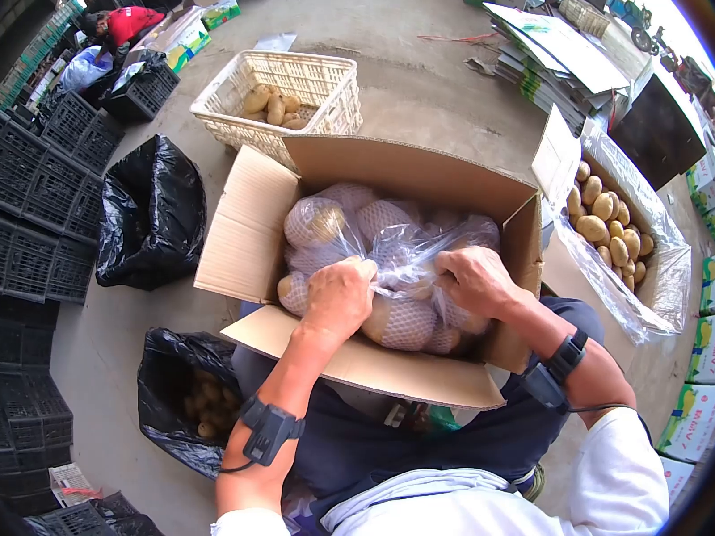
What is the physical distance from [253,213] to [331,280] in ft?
0.746

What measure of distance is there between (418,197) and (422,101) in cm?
65.5

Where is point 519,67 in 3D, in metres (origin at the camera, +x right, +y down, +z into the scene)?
(0.698, -0.814, 0.764)

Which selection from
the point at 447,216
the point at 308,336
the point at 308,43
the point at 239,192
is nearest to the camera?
the point at 308,336

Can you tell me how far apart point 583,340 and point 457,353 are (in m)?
0.242

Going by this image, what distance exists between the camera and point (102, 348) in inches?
32.98

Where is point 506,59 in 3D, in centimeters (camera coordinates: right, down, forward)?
(64.1, -84.3, 76.3)

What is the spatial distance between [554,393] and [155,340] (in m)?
0.816

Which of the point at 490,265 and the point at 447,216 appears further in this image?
the point at 447,216

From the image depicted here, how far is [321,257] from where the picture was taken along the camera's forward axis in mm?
471

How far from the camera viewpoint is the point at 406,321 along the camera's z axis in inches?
16.73

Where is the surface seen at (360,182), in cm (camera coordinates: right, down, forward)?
(0.8, -16.9, 53.1)

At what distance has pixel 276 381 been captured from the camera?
0.938 ft

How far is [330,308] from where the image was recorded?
1.051 ft

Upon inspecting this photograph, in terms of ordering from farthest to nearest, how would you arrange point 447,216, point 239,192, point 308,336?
point 447,216, point 239,192, point 308,336

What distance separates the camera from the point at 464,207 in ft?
1.657

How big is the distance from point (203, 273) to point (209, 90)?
0.715 m

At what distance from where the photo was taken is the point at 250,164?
450 mm

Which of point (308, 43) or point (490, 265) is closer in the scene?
point (490, 265)

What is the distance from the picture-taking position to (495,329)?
434 mm

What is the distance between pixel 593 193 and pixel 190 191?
4.025 ft

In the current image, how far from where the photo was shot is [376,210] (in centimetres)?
47.2
